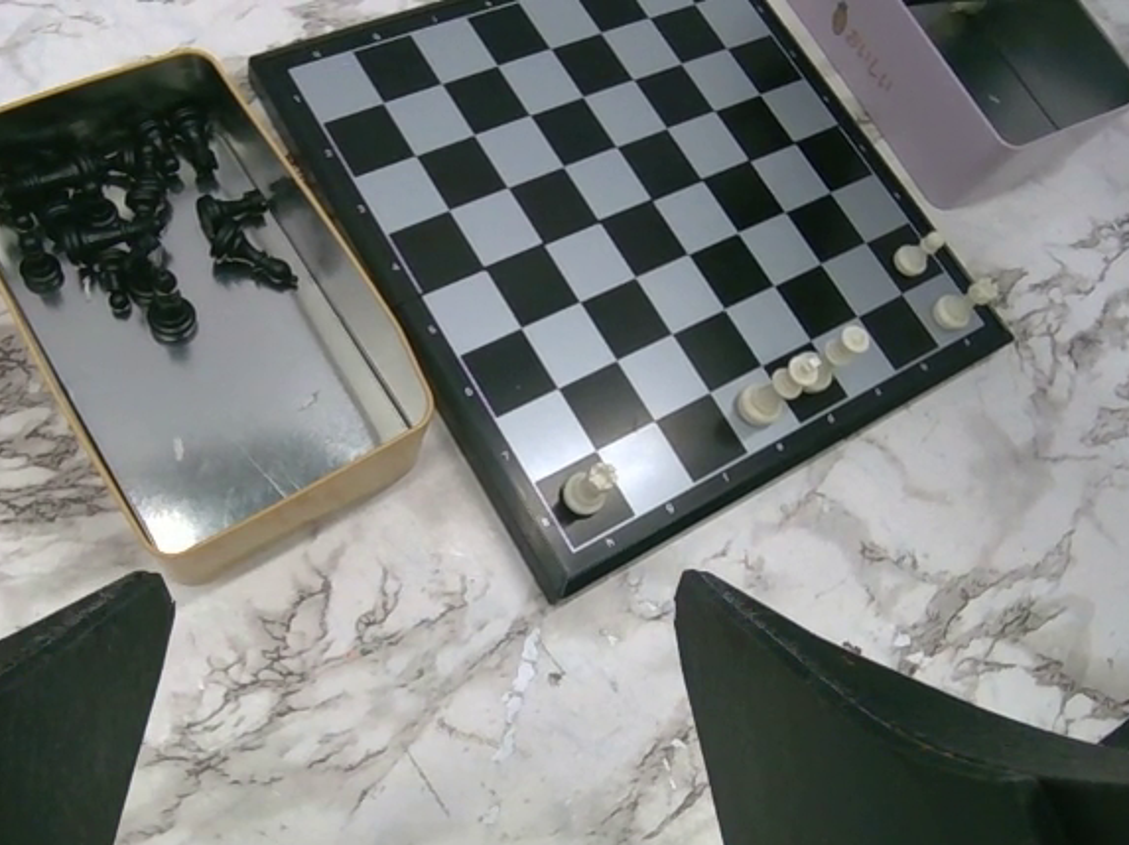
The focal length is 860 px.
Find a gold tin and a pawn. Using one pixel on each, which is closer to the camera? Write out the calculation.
Gold tin: pixel (247, 428), depth: about 34.9 cm
Pawn: pixel (915, 255), depth: about 42.1 cm
Depths: 34.9 < 42.1
Closer to the camera: gold tin
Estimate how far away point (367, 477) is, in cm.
32.9
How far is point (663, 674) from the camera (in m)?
0.35
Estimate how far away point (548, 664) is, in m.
0.35
